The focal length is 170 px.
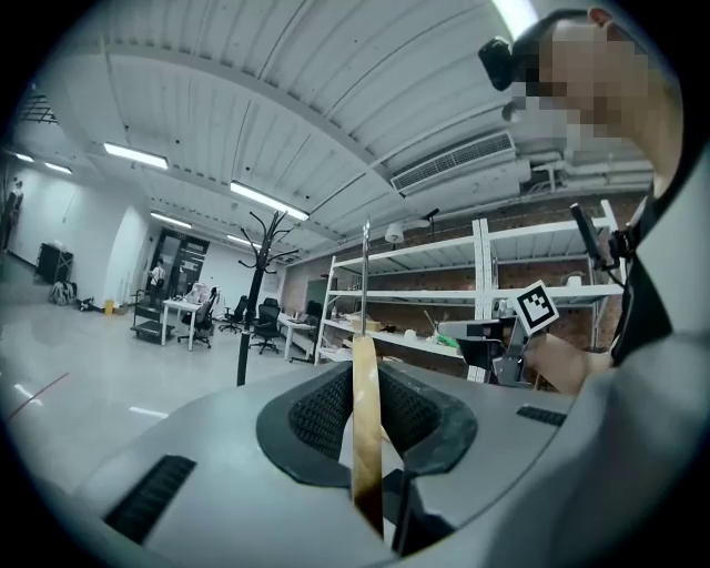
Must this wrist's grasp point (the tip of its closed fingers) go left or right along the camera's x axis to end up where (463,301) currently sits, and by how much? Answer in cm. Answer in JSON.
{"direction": "right", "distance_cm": 104.8}

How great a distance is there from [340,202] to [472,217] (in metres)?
1.96

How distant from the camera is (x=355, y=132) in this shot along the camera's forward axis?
4.423ft

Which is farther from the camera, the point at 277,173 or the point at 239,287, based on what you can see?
the point at 239,287

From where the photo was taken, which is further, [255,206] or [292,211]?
[255,206]

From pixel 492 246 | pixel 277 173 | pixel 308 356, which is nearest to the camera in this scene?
pixel 492 246

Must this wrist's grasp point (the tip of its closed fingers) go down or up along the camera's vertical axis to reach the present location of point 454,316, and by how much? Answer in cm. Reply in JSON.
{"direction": "down", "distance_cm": 31.4}

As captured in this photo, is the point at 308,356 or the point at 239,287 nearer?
the point at 308,356

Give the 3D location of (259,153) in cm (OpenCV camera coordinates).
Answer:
(-125.2, -165.4, 164.3)

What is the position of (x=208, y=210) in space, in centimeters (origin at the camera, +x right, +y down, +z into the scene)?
(-364.0, -178.1, 310.1)

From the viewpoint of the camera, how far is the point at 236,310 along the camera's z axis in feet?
14.19

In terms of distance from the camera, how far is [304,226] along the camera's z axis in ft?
10.68

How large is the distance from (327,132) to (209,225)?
4.38m

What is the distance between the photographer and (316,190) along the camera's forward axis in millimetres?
2336

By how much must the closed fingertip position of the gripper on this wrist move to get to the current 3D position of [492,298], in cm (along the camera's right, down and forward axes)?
(88.4, 5.2, 82.6)

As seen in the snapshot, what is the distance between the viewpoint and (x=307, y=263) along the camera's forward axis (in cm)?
497.2

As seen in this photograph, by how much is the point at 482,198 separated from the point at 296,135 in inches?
83.80

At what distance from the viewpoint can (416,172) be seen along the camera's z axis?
1.51 meters

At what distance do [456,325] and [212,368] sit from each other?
9.860 ft

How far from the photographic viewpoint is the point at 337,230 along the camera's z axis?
3583 mm

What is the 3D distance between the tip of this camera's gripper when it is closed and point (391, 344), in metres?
2.19

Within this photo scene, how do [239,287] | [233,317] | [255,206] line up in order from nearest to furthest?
[255,206] → [233,317] → [239,287]

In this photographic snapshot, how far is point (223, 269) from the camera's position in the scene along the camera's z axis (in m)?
4.83

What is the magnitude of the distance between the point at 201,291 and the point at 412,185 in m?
4.30

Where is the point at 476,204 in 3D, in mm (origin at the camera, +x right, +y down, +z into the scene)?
(1373, -907, 1596)

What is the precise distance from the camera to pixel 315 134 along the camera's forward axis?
122.3 centimetres

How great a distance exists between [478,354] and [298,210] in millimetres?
2616
